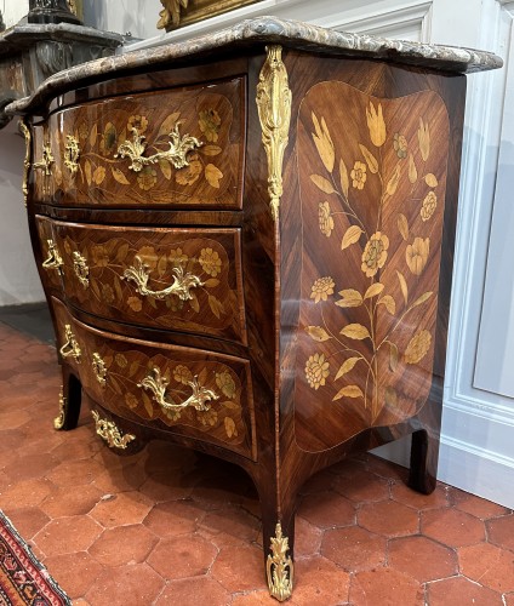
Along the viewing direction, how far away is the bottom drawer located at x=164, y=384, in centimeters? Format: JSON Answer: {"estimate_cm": 167}
